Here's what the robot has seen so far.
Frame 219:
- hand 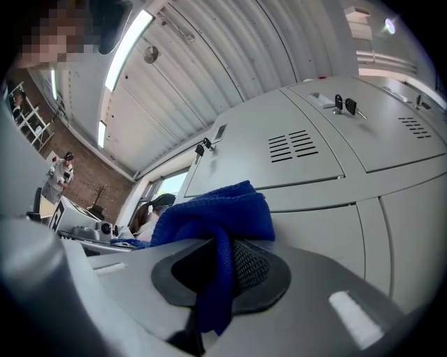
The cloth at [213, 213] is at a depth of 3.6 inches.
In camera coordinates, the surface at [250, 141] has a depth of 8.1 inches.
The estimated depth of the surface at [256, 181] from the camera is 5.6 inches.
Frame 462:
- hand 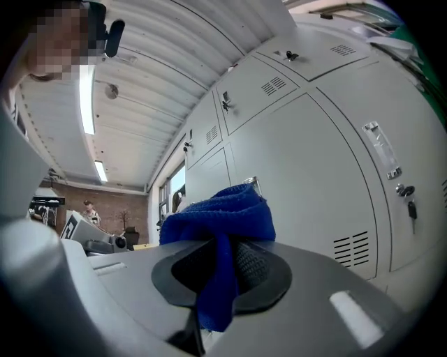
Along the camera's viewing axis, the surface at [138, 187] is 151.1 inches out.
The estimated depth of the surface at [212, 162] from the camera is 16.4 inches.
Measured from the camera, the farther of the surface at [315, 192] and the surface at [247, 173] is the surface at [247, 173].
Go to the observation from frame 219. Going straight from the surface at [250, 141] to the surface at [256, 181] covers 4.0 inches.
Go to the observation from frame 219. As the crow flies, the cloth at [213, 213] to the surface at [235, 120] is 12.6 inches.
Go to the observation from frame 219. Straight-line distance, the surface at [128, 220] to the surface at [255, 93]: 169.7 inches.
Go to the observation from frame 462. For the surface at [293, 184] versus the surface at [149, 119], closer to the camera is the surface at [293, 184].
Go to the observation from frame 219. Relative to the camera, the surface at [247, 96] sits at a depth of 45.4 inches.
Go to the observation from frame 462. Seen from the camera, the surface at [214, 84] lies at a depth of 49.6 inches.
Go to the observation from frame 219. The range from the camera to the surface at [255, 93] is 43.4 inches.
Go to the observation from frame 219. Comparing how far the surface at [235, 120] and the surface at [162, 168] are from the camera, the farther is the surface at [162, 168].
